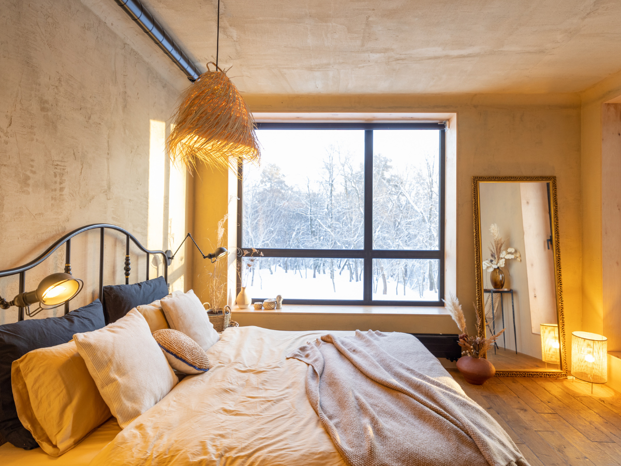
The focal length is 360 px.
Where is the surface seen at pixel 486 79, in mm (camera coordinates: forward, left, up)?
(3183, -1585, 1377)

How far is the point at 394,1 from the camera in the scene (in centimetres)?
211

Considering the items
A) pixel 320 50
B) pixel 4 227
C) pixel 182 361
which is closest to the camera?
pixel 4 227

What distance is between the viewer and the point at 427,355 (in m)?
2.27

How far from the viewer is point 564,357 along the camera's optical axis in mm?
3315

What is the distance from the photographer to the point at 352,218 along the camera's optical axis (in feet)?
13.2

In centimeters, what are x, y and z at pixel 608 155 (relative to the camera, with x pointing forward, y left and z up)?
(315, -267, 69)

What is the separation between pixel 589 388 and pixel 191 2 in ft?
13.9

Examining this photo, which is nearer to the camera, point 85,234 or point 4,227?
point 4,227

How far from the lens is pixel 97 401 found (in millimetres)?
1543

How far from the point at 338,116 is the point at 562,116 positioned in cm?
221

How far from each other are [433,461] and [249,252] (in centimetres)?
303

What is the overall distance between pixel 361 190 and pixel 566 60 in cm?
211

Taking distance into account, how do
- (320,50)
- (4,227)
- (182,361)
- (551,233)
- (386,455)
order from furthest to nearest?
(551,233), (320,50), (182,361), (4,227), (386,455)

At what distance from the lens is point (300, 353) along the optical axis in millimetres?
2310

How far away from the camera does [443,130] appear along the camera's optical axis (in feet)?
12.8

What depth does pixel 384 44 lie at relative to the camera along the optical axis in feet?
8.54

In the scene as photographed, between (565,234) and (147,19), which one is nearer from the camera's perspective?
(147,19)

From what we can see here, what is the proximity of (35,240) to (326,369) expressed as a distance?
5.37 ft

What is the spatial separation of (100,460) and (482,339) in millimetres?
2932

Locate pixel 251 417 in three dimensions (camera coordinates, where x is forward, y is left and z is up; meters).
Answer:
(1.58, 0.25, -0.80)

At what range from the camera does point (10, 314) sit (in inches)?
66.8

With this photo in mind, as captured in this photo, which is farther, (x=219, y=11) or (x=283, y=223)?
(x=283, y=223)
